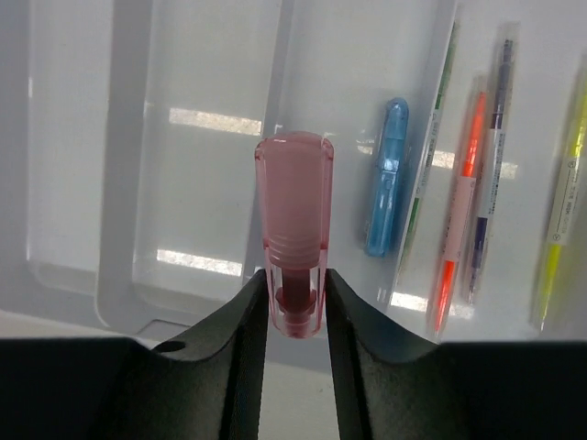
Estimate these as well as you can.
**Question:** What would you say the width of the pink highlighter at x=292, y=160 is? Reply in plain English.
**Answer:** I'd say 24 millimeters.

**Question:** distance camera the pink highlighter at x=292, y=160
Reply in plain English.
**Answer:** It's 116 millimeters away.

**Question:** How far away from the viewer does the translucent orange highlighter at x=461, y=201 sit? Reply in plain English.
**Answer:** 202 millimeters.

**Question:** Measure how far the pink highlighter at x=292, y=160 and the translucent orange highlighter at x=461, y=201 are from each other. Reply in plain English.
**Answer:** I get 127 millimeters.

